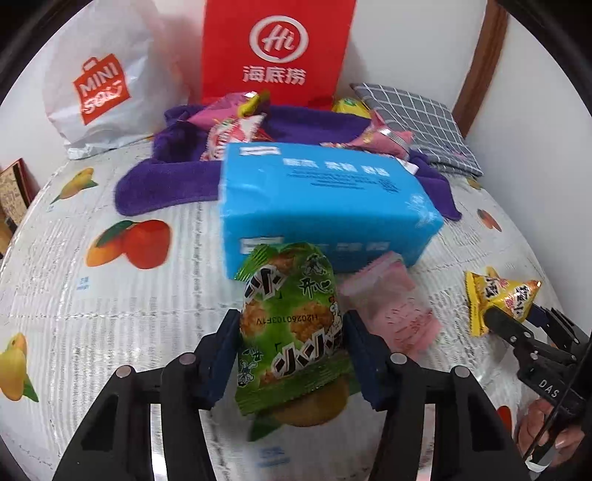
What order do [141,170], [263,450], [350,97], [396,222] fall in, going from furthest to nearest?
[350,97], [141,170], [396,222], [263,450]

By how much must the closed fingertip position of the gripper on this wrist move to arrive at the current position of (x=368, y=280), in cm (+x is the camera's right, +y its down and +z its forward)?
(4.7, -2.1, 0.1)

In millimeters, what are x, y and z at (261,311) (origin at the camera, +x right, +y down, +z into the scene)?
(-13, 24, 96)

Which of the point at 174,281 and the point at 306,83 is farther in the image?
the point at 306,83

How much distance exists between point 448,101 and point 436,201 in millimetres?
524

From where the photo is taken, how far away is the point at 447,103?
17.20 inches

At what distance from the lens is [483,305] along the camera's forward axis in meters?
0.147

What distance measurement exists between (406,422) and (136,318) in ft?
0.488

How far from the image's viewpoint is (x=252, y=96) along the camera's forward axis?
21.3 centimetres

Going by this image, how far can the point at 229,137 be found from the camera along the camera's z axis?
19.2 cm

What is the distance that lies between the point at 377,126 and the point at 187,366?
30.2 centimetres

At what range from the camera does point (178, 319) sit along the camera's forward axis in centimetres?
12.3

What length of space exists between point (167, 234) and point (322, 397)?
15.9 cm

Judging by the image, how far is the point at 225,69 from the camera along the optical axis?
0.243m

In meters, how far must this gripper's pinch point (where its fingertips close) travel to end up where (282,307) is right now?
0.037

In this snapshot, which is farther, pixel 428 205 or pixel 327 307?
pixel 428 205

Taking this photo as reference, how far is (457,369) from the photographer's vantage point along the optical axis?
0.062m

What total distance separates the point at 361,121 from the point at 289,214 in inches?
13.24

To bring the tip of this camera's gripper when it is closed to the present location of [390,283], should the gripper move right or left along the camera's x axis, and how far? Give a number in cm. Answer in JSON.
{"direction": "right", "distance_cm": 6.1}

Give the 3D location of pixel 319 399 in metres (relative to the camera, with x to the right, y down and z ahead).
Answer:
(0.015, 0.076, 0.105)

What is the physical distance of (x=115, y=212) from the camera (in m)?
0.165

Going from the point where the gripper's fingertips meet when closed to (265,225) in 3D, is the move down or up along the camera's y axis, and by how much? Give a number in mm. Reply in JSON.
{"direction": "up", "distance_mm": 51}

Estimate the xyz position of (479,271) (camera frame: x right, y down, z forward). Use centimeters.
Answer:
(21.2, 1.6, 19.2)

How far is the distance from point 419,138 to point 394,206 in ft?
1.100

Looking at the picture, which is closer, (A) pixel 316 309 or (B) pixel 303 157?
(A) pixel 316 309

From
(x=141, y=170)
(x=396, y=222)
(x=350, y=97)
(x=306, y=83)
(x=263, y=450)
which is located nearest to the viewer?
(x=263, y=450)

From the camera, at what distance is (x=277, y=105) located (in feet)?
1.005
